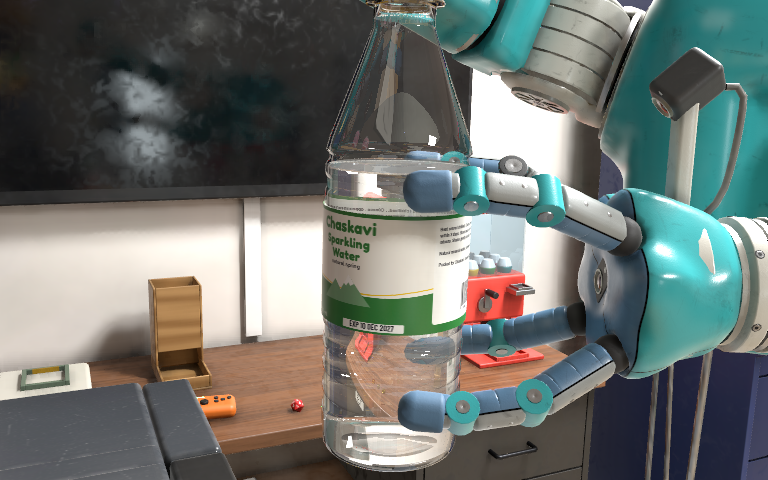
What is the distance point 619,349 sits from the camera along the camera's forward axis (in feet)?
0.95

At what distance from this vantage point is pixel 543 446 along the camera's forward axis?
63.01 inches

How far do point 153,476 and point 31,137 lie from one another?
126.5cm

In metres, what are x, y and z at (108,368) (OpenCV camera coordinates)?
(-0.610, 0.284, 1.579)

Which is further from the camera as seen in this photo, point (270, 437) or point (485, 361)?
point (485, 361)

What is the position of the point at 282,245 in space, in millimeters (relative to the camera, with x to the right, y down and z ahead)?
(-251, 14, 1762)

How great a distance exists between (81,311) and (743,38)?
1460mm

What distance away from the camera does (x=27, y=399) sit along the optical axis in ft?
1.44

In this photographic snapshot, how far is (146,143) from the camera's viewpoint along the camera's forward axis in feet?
4.98

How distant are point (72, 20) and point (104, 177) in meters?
0.32

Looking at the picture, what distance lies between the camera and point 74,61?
1432 millimetres

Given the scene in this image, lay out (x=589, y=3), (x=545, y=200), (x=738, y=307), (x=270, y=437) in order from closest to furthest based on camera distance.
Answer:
1. (x=545, y=200)
2. (x=738, y=307)
3. (x=589, y=3)
4. (x=270, y=437)

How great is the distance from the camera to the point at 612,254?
0.946 feet

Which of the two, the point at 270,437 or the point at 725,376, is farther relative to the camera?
the point at 725,376

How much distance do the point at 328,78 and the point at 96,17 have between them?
506mm

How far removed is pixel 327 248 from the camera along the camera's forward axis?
0.992ft

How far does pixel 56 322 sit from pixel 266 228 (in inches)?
20.13

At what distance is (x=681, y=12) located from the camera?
0.54 meters

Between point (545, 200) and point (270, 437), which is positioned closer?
point (545, 200)

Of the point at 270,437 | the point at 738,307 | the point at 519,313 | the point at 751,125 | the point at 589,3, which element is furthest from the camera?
the point at 519,313

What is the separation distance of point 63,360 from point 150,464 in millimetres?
1378

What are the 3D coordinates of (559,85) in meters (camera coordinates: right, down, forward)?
(0.152, -0.133, 0.616)

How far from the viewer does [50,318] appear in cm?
157.0
